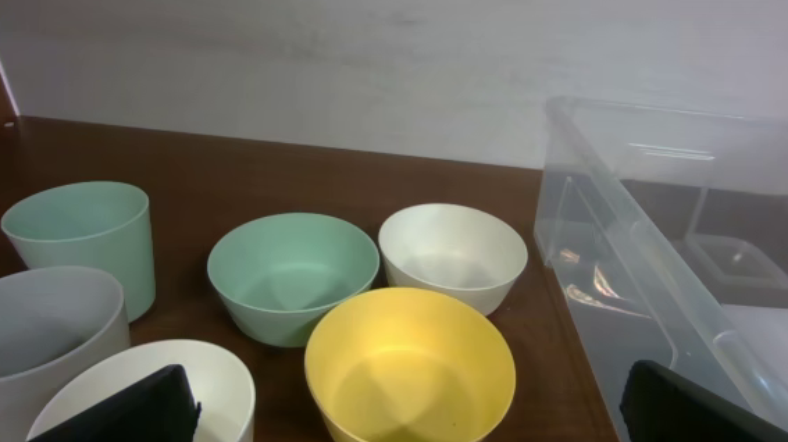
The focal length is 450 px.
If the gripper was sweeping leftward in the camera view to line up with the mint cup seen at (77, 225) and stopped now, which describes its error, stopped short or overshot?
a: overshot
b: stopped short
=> b
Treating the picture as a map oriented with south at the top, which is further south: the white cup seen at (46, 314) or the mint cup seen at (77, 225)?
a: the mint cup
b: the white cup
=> a
